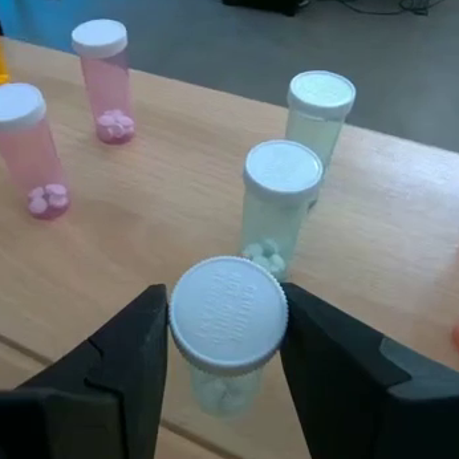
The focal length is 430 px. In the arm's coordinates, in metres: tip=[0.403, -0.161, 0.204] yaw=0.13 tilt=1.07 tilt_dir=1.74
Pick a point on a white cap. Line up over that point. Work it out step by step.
White cap: at (227, 315)
Where the gripper would land: (229, 300)
Error right in the picture: about -0.001 m
Error up in the picture: about -0.011 m
Picture right, in the arm's axes = (cos(yaw), sin(yaw)) = (cos(0.13), sin(0.13)) = (0.992, 0.130)
Picture up, in the arm's axes = (-sin(yaw), cos(yaw)) = (-0.130, 0.992)
Move = error right * picture right + error up * picture up = -0.001 * (0.992, 0.130) + (-0.011) * (-0.130, 0.992) = (0.000, -0.011) m
Target = tip + move = (0.403, -0.161) + (0.000, -0.011) = (0.403, -0.172) m
Distance to move = sqrt(0.000^2 + (-0.011)^2) = 0.011 m
Lined up before moving (within 0.02 m)? 0.011 < 0.02, so yes
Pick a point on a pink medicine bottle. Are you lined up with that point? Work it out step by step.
Pink medicine bottle: at (101, 40)
Where the gripper would land: (229, 300)
Error right in the picture: about -0.052 m
Error up in the picture: about 0.141 m
Picture right, in the arm's axes = (cos(yaw), sin(yaw)) = (cos(0.13), sin(0.13)) = (0.992, 0.130)
Picture up, in the arm's axes = (-sin(yaw), cos(yaw)) = (-0.130, 0.992)
Move = error right * picture right + error up * picture up = -0.052 * (0.992, 0.130) + 0.141 * (-0.130, 0.992) = (-0.070, 0.133) m
Target = tip + move = (0.403, -0.161) + (-0.070, 0.133) = (0.333, -0.028) m
Distance to move = sqrt((-0.070)^2 + 0.133^2) = 0.150 m
Lined up (within 0.02 m)? 0.150 >= 0.02, so no
